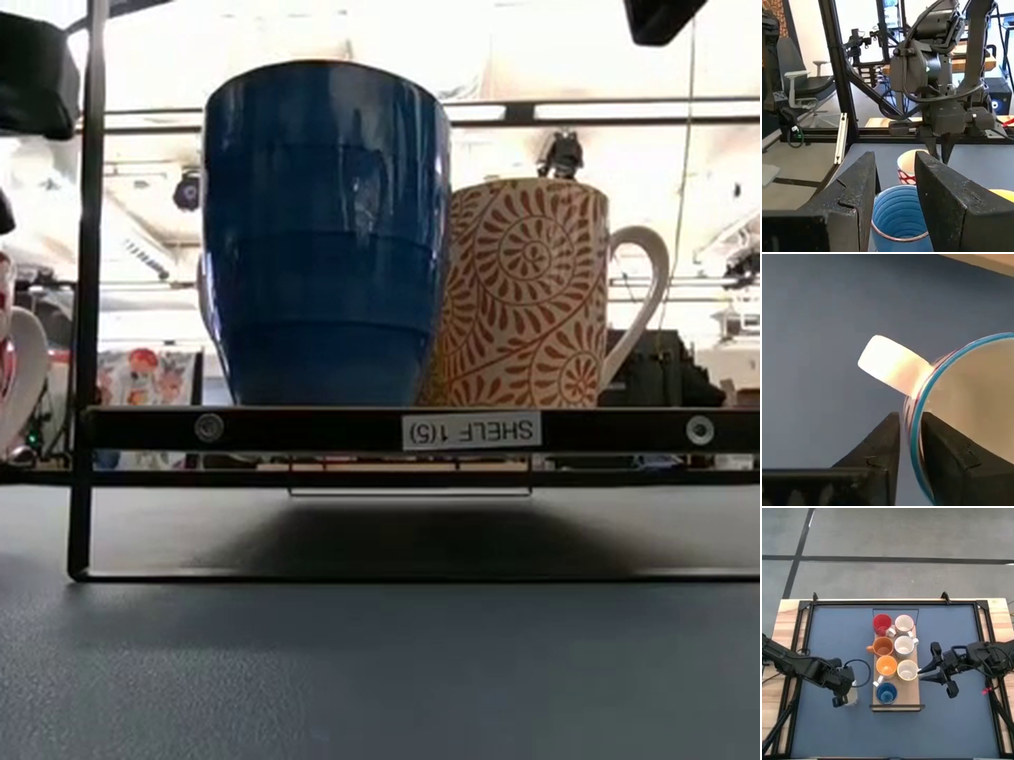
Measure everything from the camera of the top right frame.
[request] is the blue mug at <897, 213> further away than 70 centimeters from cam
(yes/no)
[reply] no
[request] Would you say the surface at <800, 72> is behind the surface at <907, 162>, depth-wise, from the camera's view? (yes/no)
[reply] yes
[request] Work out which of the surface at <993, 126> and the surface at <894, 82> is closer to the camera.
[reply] surface at <894, 82>
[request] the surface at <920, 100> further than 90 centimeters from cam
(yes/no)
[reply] no
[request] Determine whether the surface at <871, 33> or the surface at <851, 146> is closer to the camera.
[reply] surface at <851, 146>
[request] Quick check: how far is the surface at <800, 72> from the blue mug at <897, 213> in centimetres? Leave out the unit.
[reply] 205.7
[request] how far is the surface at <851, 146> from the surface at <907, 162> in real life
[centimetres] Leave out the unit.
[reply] 28.8
